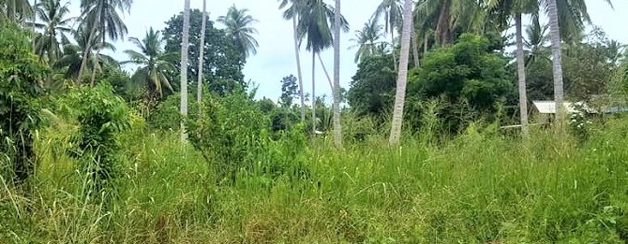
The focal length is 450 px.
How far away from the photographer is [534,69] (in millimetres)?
21956

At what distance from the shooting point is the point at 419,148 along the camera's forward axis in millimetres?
4583

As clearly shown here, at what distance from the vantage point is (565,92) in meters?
18.5

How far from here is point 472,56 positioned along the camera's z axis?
1480 centimetres

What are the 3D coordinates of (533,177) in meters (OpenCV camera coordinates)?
(1.73, 0.43, 3.58)

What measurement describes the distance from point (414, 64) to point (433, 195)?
19760mm

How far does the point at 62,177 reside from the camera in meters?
3.69

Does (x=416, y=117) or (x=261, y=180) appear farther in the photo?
(x=416, y=117)

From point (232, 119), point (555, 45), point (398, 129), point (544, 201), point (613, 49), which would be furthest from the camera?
point (613, 49)

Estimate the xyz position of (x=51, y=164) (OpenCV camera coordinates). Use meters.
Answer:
(-2.23, 0.36, 3.85)

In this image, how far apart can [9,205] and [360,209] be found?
8.19 feet

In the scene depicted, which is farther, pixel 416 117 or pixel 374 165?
pixel 416 117

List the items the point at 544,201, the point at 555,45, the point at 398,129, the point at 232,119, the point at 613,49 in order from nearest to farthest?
the point at 544,201, the point at 232,119, the point at 398,129, the point at 555,45, the point at 613,49

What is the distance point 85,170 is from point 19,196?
0.49 metres

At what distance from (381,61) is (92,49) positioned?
16829 mm

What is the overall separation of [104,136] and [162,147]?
1261 mm

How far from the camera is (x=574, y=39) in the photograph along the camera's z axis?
50.3 feet

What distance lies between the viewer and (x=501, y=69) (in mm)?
14990

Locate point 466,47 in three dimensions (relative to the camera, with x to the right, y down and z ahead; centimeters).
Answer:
(500, -246, 1486)

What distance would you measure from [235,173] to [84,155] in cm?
119

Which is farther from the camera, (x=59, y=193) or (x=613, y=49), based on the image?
(x=613, y=49)

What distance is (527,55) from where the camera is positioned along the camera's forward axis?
23.6m

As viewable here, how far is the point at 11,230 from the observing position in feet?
9.85
